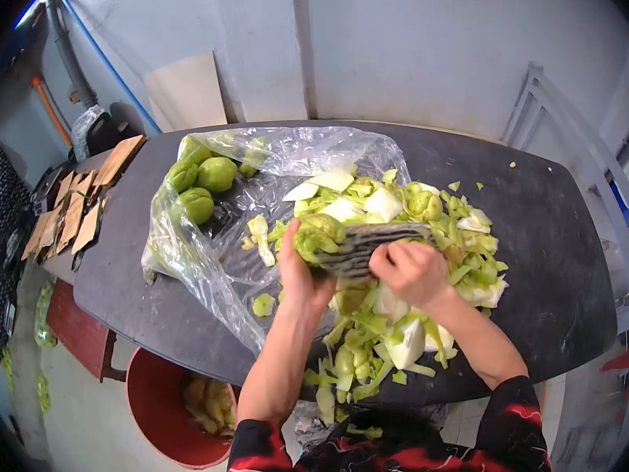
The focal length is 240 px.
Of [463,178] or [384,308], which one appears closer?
[384,308]

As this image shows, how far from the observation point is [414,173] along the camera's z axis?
579 millimetres

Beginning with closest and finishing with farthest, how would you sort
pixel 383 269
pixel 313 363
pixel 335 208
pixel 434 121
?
1. pixel 383 269
2. pixel 313 363
3. pixel 335 208
4. pixel 434 121

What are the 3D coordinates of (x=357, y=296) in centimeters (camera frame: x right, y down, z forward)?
(7.1, 10.1, 38.7)

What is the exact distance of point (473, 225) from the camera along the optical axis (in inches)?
17.82

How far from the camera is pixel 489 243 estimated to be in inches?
16.79

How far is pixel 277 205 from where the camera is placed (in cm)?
55.7

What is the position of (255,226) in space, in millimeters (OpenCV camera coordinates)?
(-131, -21, 522)

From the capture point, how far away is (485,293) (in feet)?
1.227

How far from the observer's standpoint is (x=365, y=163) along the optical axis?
58.5 cm

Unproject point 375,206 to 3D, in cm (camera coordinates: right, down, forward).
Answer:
(11.4, -5.5, 44.0)

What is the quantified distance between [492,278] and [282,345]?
42.3 centimetres

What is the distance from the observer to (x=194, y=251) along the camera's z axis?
40.9cm

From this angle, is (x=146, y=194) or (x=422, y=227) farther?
(x=146, y=194)

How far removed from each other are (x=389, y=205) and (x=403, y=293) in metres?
0.199

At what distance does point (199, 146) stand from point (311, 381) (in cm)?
56.8

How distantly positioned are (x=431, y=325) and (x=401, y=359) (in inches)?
3.32

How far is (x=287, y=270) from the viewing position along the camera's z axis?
30.2cm

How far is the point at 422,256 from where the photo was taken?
0.283 metres

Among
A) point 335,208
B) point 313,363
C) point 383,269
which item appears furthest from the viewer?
point 335,208

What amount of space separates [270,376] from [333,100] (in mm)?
1498

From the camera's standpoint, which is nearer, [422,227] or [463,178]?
[422,227]

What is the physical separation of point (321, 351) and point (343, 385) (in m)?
0.072
